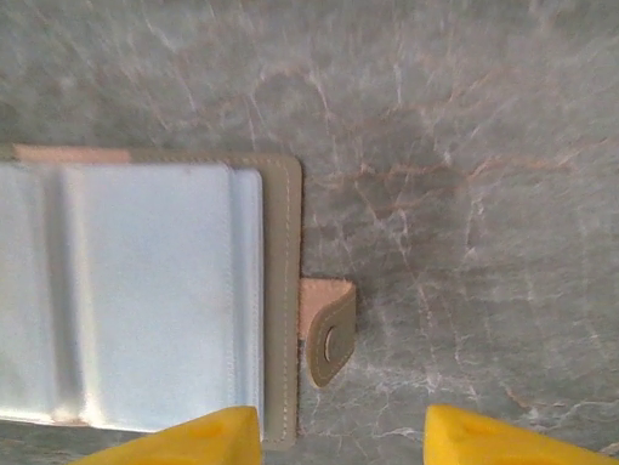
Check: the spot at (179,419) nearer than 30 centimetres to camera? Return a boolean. True
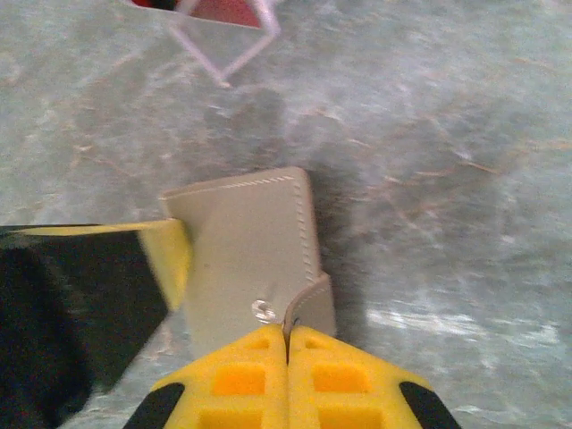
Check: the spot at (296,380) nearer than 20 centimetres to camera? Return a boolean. True
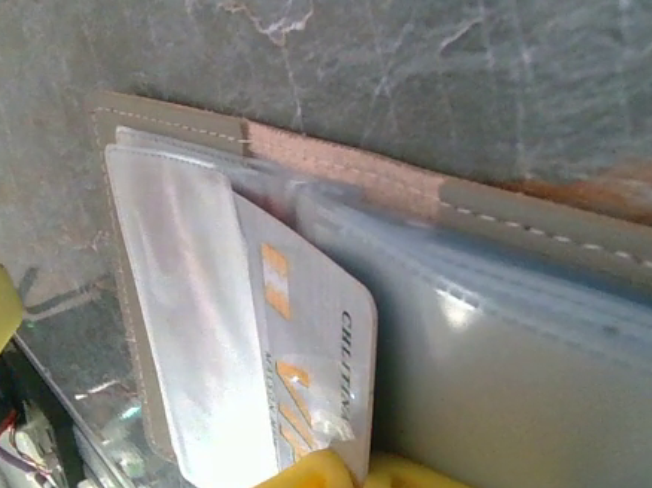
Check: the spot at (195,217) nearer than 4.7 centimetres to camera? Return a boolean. False
